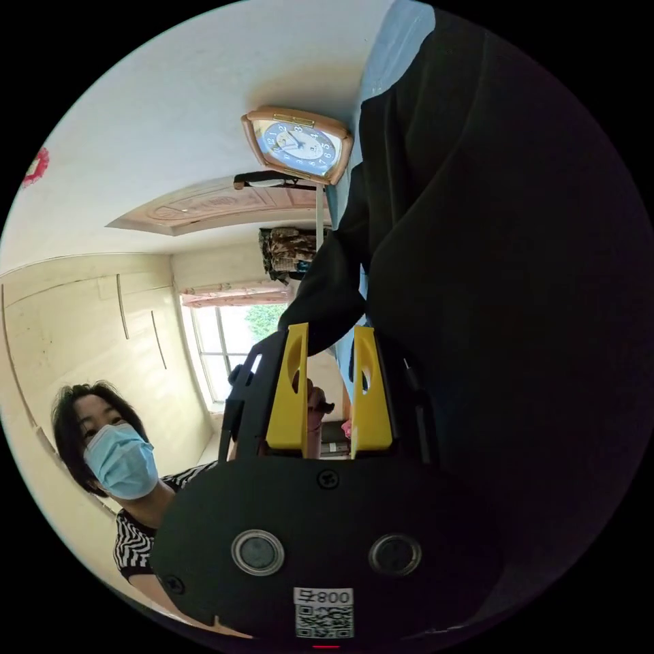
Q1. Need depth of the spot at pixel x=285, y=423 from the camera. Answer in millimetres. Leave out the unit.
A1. 65

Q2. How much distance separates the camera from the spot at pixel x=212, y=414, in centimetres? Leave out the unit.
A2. 330.3

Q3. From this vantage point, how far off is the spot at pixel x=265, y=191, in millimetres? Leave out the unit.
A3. 1013

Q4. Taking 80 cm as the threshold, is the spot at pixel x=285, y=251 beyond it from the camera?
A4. Yes.

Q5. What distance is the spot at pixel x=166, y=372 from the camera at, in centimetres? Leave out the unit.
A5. 226.9

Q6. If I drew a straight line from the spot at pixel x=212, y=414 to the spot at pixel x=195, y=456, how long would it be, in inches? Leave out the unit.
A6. 37.2

